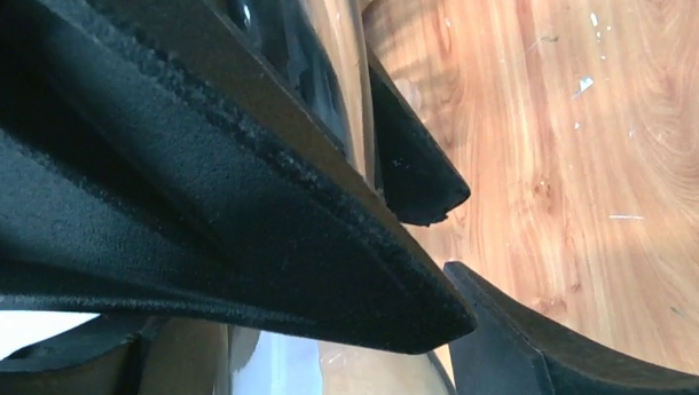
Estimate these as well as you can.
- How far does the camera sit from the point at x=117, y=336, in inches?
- 3 in
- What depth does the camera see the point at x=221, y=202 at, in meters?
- 0.07 m
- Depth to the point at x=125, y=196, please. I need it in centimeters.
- 6 cm
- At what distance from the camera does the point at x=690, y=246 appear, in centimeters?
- 29 cm
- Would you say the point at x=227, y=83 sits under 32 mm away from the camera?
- no
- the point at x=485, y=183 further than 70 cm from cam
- no
